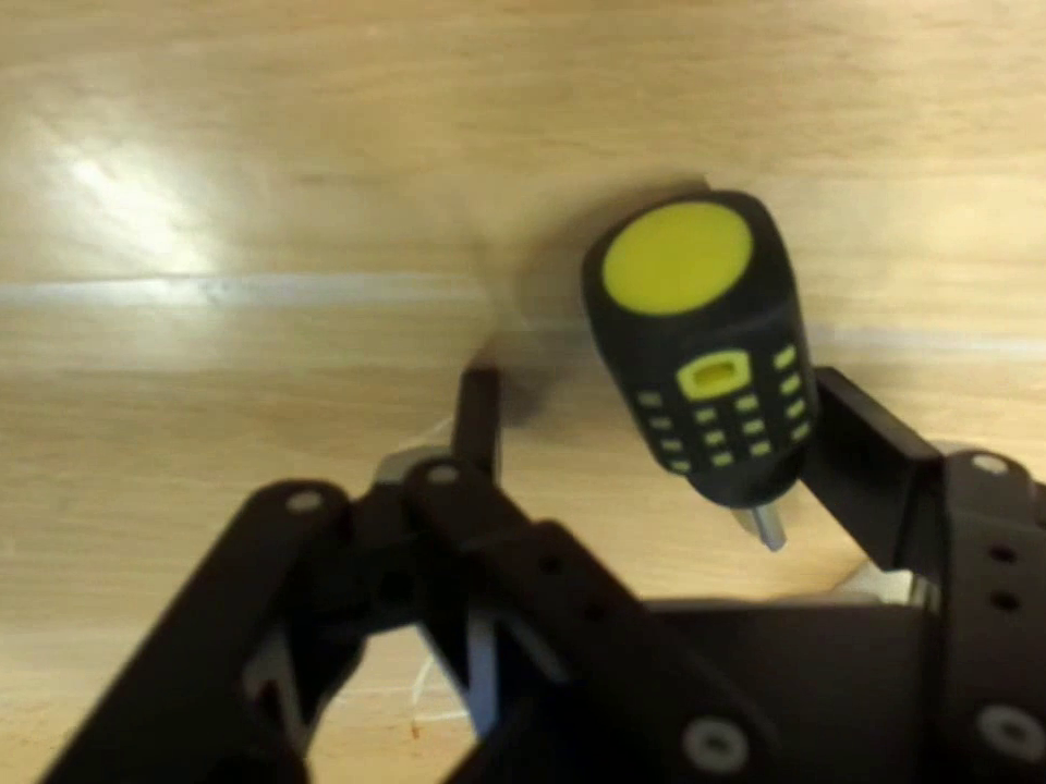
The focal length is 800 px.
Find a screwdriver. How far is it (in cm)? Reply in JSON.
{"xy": [702, 348], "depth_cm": 12.4}
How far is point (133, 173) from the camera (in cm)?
13.7
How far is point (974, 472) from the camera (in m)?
0.121
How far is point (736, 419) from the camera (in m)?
0.135
